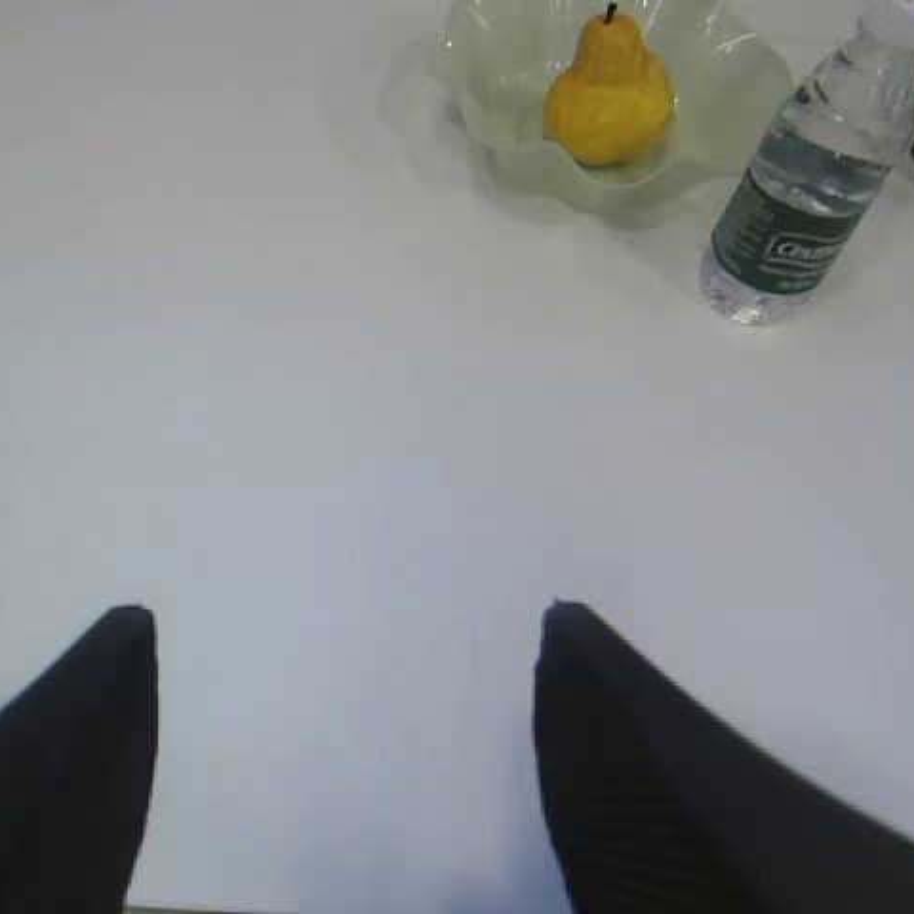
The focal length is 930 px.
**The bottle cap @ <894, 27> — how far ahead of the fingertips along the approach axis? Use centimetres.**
33.5 cm

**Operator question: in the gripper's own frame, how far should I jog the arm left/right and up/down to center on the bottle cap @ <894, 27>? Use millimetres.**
235 mm to the right and 87 mm up

